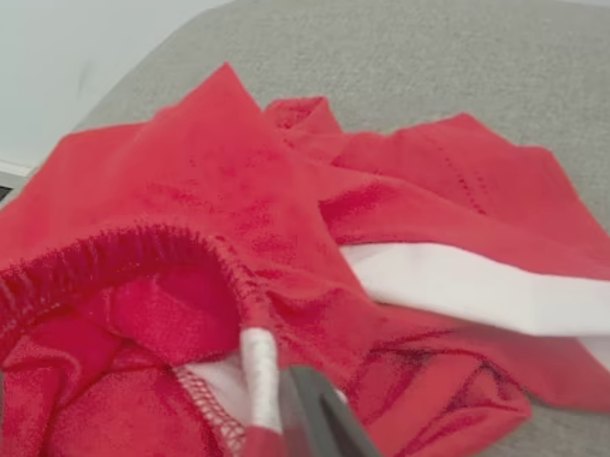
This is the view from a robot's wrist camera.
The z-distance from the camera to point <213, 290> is 132mm.
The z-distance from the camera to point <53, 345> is 126mm.
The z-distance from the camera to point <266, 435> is 106mm.
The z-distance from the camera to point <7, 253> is 136mm.
